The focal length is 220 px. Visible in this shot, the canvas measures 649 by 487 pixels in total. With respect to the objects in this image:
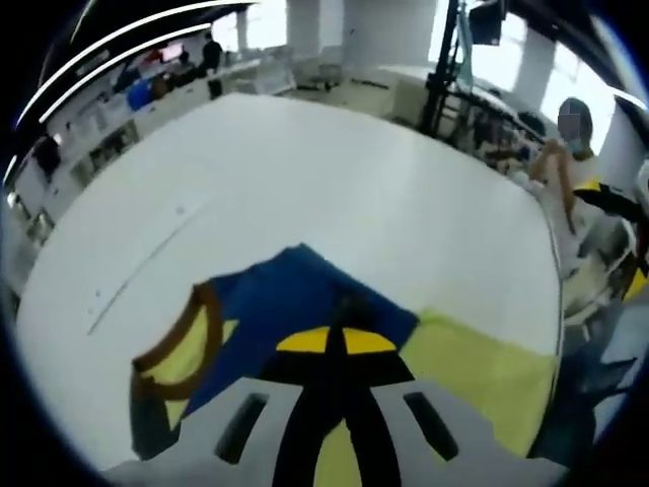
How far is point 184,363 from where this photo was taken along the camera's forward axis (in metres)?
0.14

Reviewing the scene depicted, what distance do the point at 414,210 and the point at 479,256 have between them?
0.367ft

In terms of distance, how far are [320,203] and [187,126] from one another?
1.902 ft

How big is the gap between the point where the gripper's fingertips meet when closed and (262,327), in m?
0.09

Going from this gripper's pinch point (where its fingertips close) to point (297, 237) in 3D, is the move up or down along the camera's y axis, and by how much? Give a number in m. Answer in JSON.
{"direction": "up", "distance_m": 0.050}

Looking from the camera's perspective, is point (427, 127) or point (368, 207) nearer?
point (368, 207)

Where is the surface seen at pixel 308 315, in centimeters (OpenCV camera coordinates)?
(-2.3, 7.0, 18.7)

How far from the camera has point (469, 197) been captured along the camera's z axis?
1.030 feet

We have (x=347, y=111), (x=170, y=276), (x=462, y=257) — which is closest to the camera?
(x=170, y=276)

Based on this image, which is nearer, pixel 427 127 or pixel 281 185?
pixel 281 185

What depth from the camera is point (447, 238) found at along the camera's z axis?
0.26 metres

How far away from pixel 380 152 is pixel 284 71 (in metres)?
1.99

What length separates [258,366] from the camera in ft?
0.50

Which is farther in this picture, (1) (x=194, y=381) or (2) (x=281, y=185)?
(2) (x=281, y=185)

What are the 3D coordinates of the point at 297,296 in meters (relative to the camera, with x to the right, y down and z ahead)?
(-0.034, 0.056, 0.198)

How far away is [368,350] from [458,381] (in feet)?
0.50

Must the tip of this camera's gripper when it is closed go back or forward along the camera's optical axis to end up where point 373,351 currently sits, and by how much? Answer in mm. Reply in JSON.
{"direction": "back", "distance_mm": 43}

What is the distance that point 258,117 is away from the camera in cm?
48.7

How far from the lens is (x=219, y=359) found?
152 mm

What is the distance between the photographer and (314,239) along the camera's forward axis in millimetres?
246

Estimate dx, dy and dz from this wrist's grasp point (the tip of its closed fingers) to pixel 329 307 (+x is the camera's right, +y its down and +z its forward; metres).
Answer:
(-0.002, 0.014, 0.067)

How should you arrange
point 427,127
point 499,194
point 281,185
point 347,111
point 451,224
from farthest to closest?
1. point 427,127
2. point 347,111
3. point 499,194
4. point 281,185
5. point 451,224

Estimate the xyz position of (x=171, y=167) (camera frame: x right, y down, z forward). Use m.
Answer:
(-0.344, -0.149, 0.346)

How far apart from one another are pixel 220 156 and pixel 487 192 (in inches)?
20.53

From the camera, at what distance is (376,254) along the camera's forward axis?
0.779ft

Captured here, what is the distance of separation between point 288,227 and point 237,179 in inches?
5.58

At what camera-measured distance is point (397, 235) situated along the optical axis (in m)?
0.26
